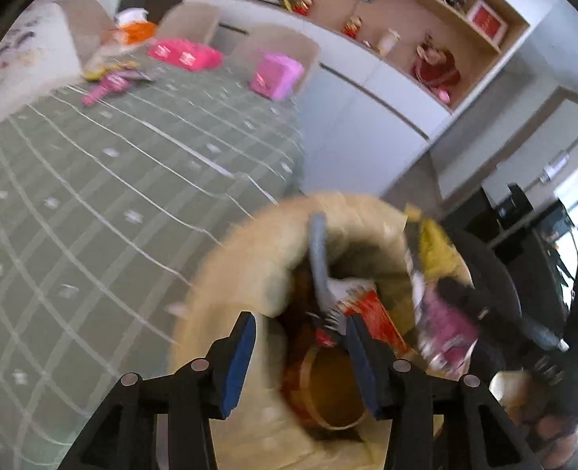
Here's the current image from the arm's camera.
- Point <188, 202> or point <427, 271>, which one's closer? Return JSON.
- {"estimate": "point <427, 271>"}
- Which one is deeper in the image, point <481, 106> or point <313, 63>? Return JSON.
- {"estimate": "point <481, 106>"}
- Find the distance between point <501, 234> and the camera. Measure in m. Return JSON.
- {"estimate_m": 1.379}
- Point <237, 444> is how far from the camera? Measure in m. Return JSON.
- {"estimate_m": 0.094}
